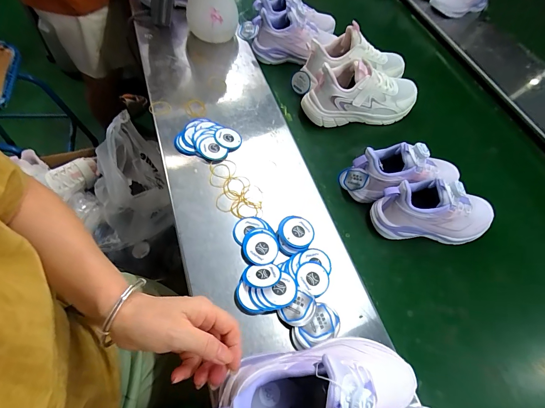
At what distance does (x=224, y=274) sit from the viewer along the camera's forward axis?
0.418 m

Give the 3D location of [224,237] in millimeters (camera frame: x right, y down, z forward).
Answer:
(-71, 50, 449)

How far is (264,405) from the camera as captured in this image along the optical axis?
12.52 inches

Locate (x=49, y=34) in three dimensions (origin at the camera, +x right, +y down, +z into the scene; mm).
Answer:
(-960, -731, 1301)

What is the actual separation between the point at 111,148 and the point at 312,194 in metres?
0.442

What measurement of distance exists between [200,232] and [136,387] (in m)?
0.233

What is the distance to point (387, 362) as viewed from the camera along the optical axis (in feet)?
1.132

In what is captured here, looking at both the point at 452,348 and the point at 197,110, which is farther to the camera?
the point at 197,110

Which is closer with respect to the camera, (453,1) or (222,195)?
(222,195)

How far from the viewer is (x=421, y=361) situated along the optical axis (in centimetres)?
42.6

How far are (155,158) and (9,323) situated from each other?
1.989 ft

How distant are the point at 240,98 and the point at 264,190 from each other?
22.2cm

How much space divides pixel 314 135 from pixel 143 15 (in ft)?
1.483

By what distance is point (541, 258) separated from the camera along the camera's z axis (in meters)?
0.567

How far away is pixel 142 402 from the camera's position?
478 millimetres

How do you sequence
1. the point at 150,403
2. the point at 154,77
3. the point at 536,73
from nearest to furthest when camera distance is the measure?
the point at 150,403 < the point at 154,77 < the point at 536,73

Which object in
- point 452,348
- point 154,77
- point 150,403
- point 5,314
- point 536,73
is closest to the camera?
point 5,314

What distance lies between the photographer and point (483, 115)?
70.1 centimetres

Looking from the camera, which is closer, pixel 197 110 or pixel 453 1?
pixel 197 110

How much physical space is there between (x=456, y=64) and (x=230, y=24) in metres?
0.610

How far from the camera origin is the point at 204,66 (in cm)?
62.6

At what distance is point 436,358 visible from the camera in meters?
0.433

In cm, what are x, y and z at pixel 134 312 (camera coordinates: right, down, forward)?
(-12.5, 9.8, 27.3)
